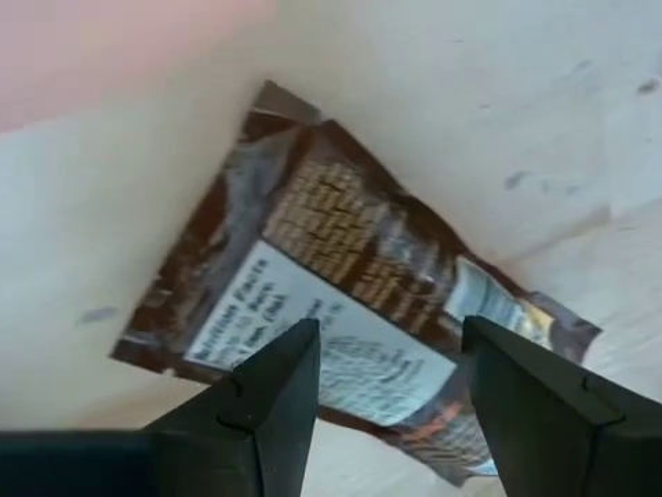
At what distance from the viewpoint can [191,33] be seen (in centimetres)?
9.8

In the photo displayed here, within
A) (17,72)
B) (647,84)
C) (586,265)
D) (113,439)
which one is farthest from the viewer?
(586,265)

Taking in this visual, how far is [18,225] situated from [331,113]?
0.079 metres

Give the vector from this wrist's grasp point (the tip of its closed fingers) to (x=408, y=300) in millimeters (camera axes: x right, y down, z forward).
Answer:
(6, -7, 8)

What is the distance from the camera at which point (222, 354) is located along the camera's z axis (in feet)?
0.386

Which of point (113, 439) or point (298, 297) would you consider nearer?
point (113, 439)

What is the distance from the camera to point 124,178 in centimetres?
10.8

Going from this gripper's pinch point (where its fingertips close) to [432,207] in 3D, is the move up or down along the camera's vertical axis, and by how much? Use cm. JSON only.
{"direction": "up", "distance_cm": 3.2}

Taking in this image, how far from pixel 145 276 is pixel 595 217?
0.134 m

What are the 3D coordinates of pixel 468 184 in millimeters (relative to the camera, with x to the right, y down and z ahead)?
(39, -18, 124)

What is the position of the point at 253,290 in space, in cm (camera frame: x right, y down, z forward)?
(-1.9, 1.1, 11.2)

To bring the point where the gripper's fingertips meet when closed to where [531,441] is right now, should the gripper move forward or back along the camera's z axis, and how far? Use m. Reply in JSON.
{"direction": "back", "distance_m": 0.036}

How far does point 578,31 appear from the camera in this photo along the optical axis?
0.113 meters

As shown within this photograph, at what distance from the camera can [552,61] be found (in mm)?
115

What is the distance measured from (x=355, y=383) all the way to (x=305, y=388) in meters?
0.041

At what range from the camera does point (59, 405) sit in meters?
0.129

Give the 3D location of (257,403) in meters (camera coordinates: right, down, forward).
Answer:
(-0.011, 0.022, 0.065)

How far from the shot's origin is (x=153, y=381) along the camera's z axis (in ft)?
0.430

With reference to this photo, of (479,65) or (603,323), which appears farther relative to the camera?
(603,323)

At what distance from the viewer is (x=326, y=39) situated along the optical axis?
0.103m

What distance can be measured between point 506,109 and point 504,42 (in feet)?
0.055

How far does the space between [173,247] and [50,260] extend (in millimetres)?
30

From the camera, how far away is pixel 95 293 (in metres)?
0.118

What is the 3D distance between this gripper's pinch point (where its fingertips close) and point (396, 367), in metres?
0.020

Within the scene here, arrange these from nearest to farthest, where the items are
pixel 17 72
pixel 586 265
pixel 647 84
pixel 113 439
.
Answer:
pixel 113 439, pixel 17 72, pixel 647 84, pixel 586 265

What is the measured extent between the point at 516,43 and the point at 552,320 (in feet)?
0.284
